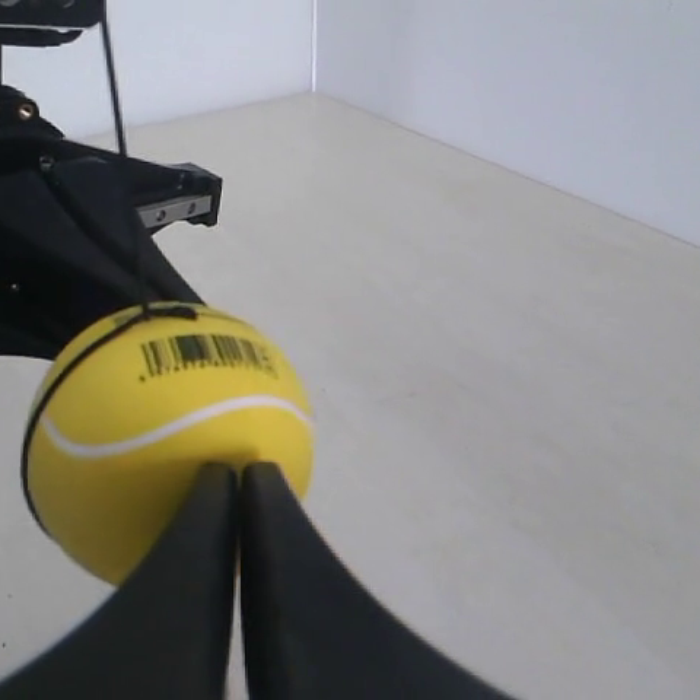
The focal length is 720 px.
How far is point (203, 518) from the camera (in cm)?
9.5
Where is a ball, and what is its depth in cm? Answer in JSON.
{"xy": [166, 393], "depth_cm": 11.4}
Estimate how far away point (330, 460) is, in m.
0.394
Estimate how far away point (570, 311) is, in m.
0.512
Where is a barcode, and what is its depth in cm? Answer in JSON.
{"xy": [177, 353], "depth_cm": 12.1}
